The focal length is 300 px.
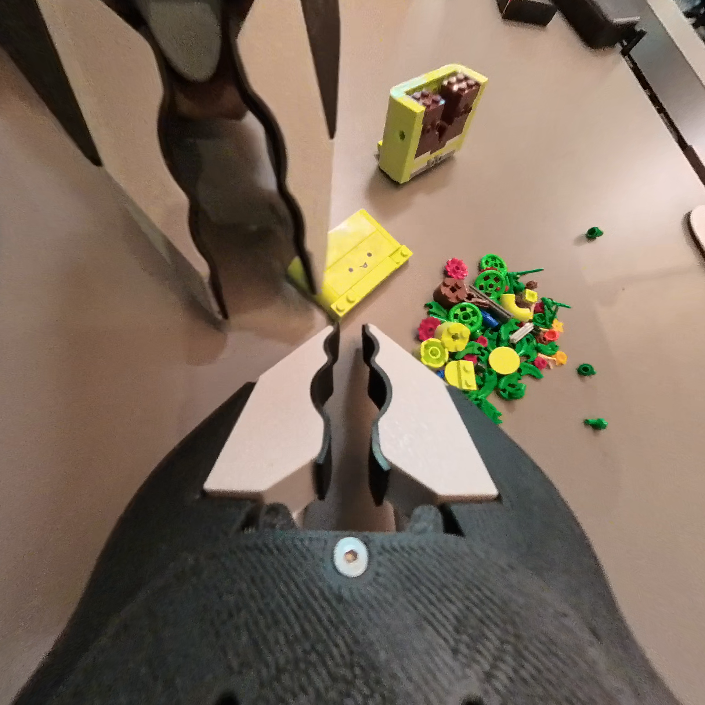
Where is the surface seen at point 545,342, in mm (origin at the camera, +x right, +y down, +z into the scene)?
(119, -6, 183)

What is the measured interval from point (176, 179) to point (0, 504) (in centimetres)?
13.8

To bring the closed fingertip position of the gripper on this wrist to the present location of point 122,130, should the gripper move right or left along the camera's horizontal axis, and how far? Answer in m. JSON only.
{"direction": "left", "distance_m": 0.074}

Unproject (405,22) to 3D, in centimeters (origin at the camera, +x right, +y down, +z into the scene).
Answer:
(4.5, -28.2, 25.2)

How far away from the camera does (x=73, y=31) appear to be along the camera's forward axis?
8.3 centimetres

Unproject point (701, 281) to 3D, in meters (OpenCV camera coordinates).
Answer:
(0.284, -0.058, 0.241)

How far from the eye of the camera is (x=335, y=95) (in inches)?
4.37

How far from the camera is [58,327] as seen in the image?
13.2cm

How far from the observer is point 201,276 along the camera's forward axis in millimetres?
120

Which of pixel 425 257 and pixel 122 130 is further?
pixel 425 257

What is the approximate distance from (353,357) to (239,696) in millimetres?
129

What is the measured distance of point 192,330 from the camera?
0.14 metres

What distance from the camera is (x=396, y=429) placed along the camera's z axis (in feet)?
0.26

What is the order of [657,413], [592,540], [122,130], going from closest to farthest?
1. [122,130]
2. [592,540]
3. [657,413]

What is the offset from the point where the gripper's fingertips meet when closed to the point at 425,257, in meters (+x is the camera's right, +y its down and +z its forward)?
(0.047, -0.046, 0.035)

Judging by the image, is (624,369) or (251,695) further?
(624,369)

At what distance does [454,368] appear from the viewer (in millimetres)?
162

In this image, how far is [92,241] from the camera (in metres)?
0.15

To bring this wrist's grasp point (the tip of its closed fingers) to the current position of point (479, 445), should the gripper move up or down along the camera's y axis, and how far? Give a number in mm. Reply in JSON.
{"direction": "down", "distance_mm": 38}

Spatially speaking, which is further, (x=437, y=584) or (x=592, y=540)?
(x=592, y=540)

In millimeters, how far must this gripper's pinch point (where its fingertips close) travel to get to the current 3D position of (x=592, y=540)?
172

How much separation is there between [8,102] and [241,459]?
236 millimetres

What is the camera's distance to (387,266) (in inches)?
6.67

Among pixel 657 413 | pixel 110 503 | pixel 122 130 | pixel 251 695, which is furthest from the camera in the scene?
pixel 657 413

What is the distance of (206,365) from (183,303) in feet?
0.11

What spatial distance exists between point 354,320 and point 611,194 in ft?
0.85

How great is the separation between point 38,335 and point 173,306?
0.176 feet
